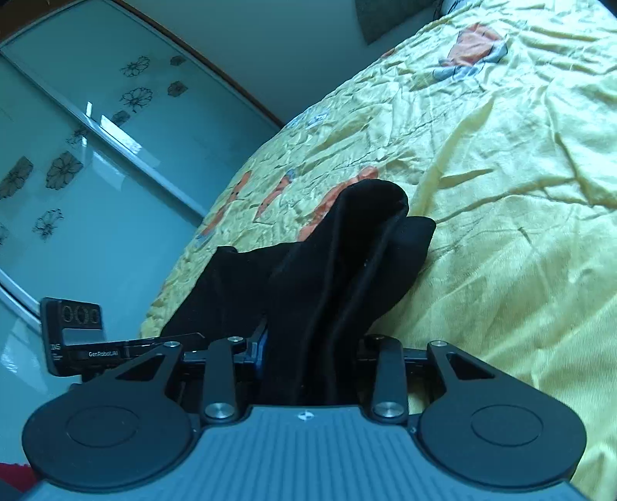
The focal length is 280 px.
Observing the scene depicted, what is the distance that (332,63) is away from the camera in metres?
1.187

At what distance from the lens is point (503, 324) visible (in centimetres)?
8.9

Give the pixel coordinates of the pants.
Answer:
(336, 278)

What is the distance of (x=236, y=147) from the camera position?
136.1cm

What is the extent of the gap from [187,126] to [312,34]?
756 mm

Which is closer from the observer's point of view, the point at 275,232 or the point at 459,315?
the point at 459,315

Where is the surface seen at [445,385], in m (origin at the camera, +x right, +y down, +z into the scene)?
(0.036, 0.032, 0.062)

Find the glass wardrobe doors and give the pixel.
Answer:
(85, 154)

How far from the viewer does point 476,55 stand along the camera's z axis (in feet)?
0.682

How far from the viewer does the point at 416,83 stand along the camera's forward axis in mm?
278

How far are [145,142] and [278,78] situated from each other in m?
0.780

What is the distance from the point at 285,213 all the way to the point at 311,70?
1.292 m

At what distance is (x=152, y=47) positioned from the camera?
3.643ft

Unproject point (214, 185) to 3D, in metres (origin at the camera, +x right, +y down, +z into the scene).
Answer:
(-0.409, -0.326, 1.238)

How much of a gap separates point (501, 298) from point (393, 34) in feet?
4.482

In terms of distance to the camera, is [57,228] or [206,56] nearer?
[57,228]

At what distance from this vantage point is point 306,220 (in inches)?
11.04

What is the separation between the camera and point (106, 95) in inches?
36.57

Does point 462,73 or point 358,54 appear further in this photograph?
point 358,54
